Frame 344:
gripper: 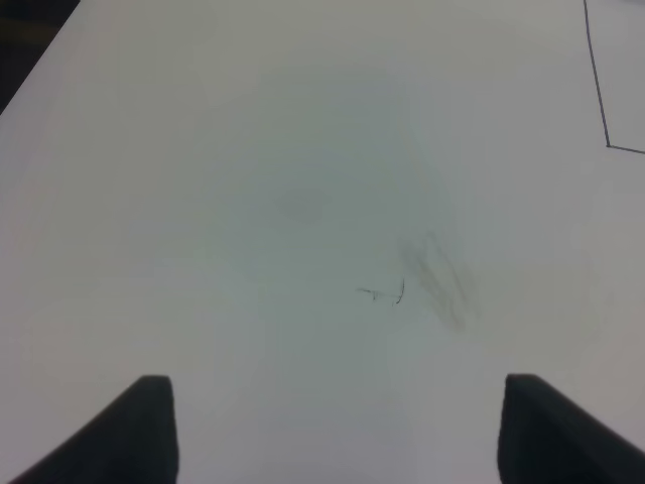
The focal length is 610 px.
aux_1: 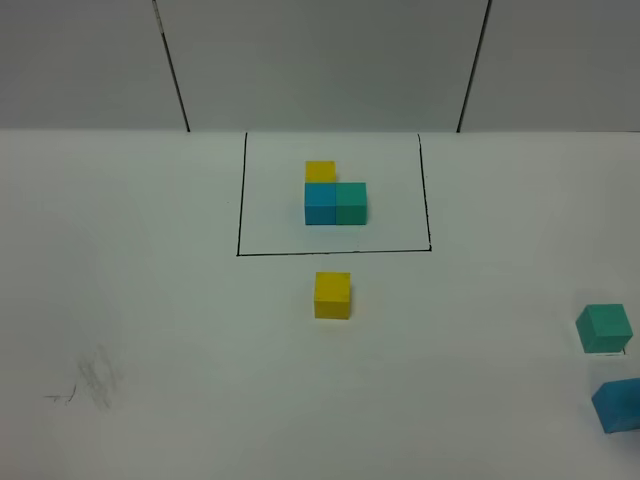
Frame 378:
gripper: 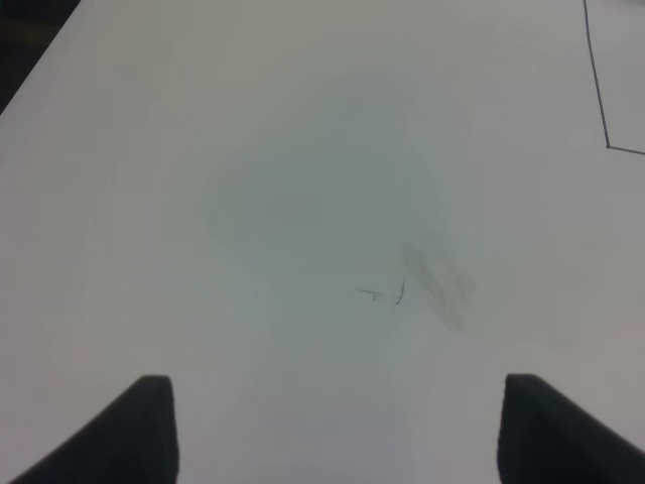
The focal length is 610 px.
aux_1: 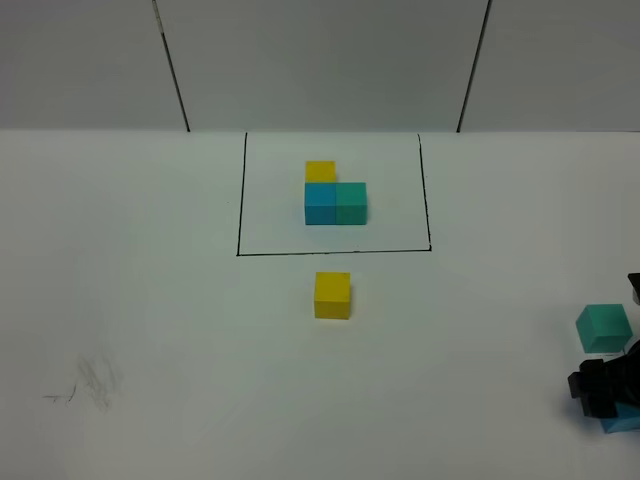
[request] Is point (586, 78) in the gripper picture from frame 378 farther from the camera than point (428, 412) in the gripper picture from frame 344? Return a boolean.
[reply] True
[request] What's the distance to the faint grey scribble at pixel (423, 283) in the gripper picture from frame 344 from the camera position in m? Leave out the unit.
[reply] 0.352
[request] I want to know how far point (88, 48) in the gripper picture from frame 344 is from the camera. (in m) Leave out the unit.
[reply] 0.439
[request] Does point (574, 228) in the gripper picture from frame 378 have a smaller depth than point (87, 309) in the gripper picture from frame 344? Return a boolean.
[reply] False
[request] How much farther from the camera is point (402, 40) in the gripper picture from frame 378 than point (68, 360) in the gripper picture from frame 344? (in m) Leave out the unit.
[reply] 0.163
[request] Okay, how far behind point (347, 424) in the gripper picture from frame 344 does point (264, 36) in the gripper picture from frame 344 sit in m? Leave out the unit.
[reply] 0.158
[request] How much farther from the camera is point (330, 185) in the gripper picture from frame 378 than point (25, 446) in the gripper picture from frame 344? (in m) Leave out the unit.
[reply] 0.102
